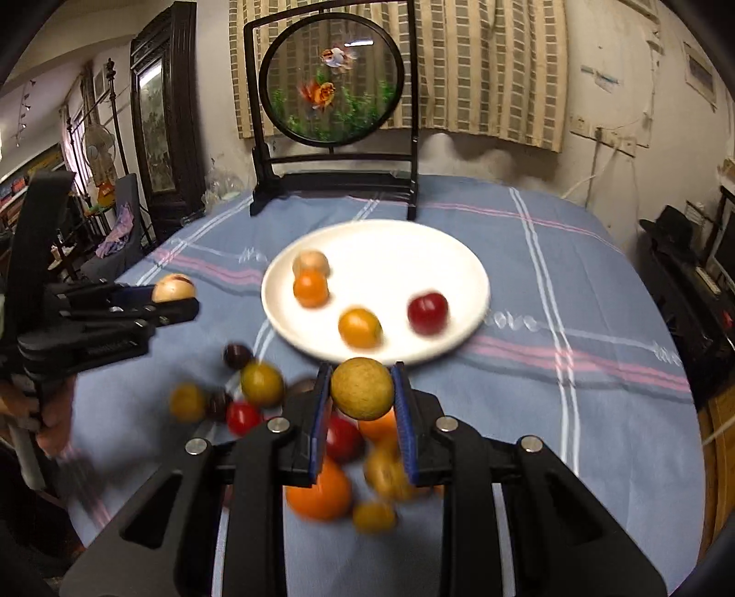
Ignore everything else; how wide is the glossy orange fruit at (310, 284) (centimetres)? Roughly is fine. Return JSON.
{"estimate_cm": 4}
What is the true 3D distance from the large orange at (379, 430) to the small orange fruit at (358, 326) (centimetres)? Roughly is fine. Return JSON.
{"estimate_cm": 10}
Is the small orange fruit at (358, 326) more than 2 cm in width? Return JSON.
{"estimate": true}
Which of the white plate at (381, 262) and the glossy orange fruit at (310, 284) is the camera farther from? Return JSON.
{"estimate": "white plate"}
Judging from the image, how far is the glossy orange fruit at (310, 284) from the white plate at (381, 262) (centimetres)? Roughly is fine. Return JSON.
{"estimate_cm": 12}
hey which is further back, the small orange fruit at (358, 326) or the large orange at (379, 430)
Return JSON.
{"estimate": "small orange fruit"}
